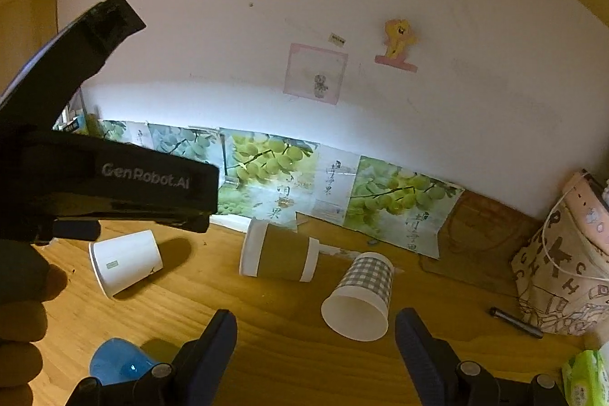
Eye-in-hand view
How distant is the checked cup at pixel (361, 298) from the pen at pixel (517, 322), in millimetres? about 270 mm
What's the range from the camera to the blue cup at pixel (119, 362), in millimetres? about 182 mm
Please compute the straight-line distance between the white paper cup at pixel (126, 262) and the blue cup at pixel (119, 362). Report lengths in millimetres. about 119 mm
